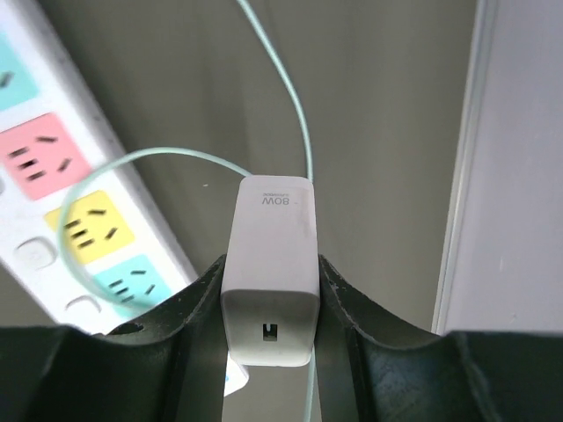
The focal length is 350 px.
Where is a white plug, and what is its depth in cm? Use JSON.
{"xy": [270, 301], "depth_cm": 10.6}
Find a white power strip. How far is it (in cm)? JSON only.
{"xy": [57, 136], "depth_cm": 16.3}
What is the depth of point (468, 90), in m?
0.25
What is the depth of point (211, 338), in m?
0.09
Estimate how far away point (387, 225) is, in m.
0.27
